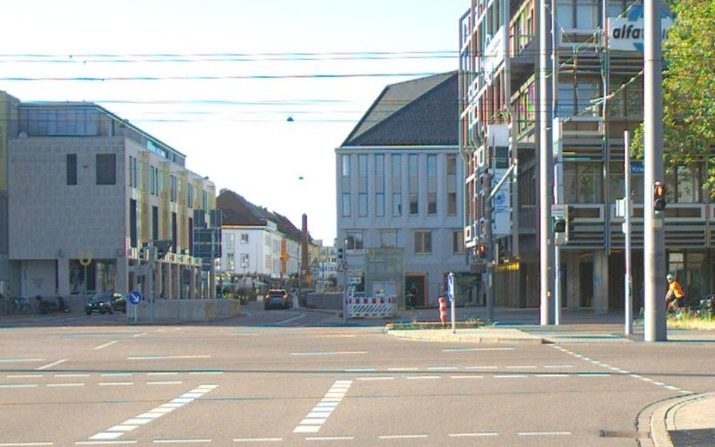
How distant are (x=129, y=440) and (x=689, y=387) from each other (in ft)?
29.3

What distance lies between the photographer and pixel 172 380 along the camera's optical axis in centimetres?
2039

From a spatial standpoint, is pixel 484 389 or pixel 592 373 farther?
pixel 592 373

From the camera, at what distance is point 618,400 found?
1668 centimetres

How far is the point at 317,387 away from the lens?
1903 cm

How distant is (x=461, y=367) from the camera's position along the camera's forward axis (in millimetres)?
22511

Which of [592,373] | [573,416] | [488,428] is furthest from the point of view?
[592,373]

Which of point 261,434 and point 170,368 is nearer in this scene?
point 261,434

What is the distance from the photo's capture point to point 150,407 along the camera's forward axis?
53.6 feet

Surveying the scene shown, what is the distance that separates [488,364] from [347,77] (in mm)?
15621

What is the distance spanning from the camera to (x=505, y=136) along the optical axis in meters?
66.9

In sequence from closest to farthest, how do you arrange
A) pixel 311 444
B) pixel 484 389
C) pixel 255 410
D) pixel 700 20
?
pixel 311 444 → pixel 255 410 → pixel 484 389 → pixel 700 20

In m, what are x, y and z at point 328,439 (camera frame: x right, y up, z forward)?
(-0.27, -1.94, 12.81)

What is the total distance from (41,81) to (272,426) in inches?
988

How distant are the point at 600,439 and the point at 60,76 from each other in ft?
88.3

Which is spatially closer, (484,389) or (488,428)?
(488,428)

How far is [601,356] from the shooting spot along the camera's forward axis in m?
24.6

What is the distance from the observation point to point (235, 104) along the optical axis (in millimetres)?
34179

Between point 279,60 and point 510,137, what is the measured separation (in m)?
33.7

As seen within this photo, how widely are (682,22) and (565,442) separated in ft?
182

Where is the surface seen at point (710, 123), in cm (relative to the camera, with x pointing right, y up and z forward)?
(1542, 422, 5851)

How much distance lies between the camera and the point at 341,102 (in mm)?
34485

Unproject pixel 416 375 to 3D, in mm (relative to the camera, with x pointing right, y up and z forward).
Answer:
(911, -2224, 20807)
